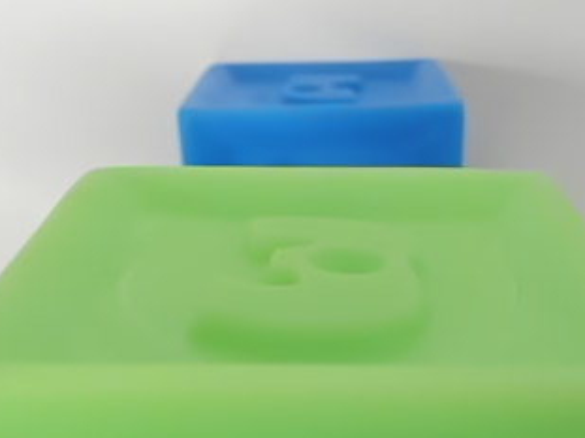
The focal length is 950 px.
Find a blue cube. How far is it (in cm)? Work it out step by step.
Location: (395, 111)
Endpoints: (179, 112), (463, 112)
Apparent span = 463 - 179 = 284 px
Physical span ≈ 5.4 cm
Depth = focal length * physical span / apparent span = 950 * 5.4 / 284 = 18.1 cm
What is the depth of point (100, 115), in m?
0.232
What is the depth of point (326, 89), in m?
0.197
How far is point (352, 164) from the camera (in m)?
0.184
